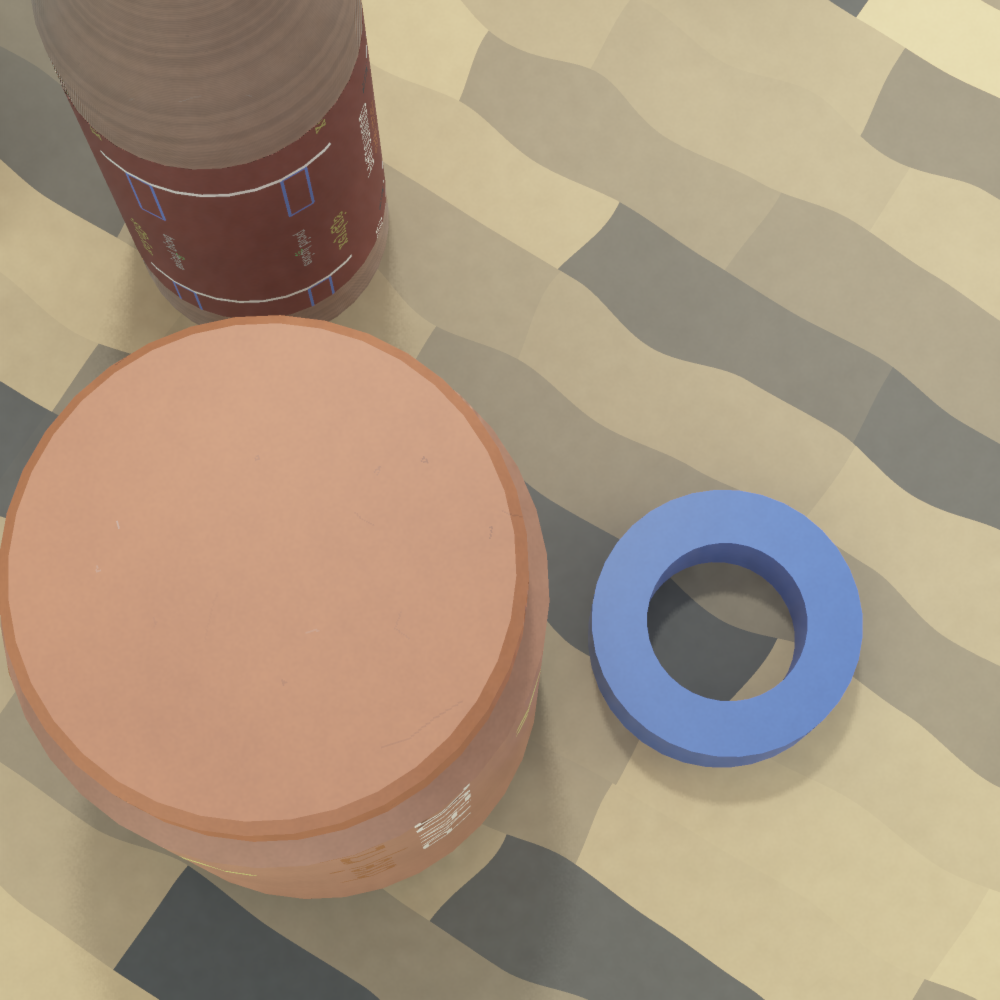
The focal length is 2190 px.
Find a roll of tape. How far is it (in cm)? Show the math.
Pixel: (760, 550)
Endpoints: (698, 765), (752, 493)
Size in the image = sqrt((752 - 698)^2 + (765 - 493)^2) = 277 px
True size ≈ 5.6 cm
Depth = focal length * true size / size in the image = 2190 * 5.6 / 277 = 44.3 cm
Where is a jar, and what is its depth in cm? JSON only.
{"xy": [278, 604], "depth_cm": 33.6}
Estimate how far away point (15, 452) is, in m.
0.462
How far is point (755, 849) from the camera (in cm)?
44.3
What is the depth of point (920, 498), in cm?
46.0
